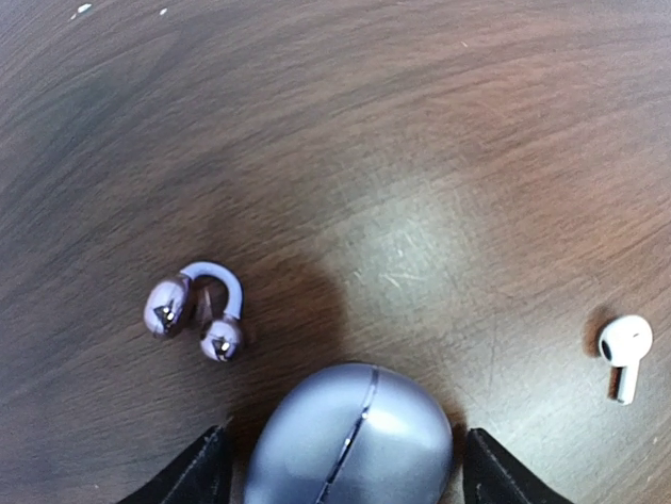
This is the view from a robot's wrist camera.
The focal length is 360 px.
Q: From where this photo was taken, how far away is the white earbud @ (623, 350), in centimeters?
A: It's about 8.4 centimeters away.
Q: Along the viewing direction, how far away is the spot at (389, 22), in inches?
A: Around 4.3 inches.
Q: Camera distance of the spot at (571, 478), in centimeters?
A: The spot at (571, 478) sits about 8.9 centimeters away.
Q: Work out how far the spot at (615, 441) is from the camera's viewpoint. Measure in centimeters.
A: 8.9 centimeters or so.
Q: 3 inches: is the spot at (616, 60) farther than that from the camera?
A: Yes
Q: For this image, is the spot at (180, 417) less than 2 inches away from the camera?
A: No
